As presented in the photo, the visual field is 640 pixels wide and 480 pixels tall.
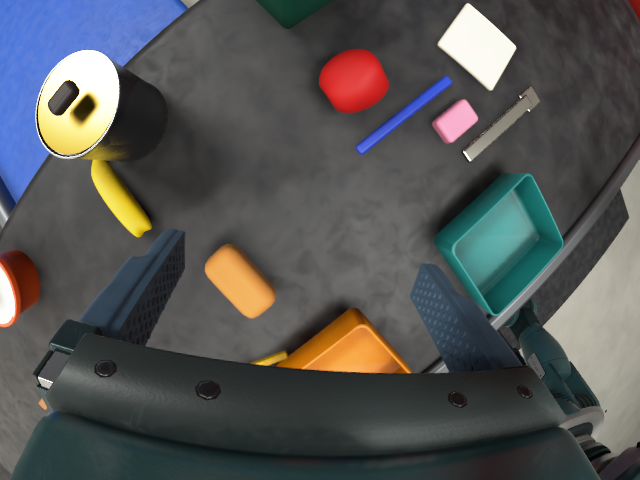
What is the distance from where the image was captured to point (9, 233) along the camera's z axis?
30.8 centimetres

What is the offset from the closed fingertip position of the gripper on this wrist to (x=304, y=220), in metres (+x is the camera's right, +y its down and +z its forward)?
(-0.009, -0.032, 0.190)

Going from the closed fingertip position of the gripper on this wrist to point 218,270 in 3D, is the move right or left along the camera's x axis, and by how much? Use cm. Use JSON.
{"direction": "left", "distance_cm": 9.0}

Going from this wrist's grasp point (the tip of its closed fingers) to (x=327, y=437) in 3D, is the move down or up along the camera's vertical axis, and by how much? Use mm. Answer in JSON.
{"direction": "down", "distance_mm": 21}

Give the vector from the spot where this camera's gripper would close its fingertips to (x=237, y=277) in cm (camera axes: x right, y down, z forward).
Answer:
(-7.2, 2.4, 15.9)

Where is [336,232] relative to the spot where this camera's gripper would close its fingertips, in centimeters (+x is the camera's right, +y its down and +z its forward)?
(2.4, -2.0, 19.6)

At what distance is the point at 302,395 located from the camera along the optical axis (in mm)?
57

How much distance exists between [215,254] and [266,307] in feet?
0.239

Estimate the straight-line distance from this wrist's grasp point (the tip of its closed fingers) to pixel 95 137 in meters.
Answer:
0.195

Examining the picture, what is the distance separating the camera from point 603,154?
36.2cm

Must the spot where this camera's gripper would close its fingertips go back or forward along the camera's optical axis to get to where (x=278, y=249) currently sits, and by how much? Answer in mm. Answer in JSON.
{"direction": "forward", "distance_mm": 194}

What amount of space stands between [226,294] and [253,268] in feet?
0.123

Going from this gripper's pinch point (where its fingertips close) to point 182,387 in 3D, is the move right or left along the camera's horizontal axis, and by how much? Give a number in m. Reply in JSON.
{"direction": "left", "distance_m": 0.018}

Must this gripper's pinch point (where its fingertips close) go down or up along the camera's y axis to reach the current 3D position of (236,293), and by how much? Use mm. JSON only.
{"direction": "down", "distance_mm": 40}

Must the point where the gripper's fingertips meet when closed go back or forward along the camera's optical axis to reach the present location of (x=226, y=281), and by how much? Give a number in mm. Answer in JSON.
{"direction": "forward", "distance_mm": 159}

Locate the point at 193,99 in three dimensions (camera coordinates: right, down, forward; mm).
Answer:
(-132, -147, 308)

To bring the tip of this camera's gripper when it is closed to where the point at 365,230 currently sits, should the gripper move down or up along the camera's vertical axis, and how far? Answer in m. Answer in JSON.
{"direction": "up", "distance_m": 0.022}

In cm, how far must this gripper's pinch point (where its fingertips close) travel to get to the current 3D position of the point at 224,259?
17.7

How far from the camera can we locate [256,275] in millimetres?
320

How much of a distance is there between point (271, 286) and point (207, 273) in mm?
66
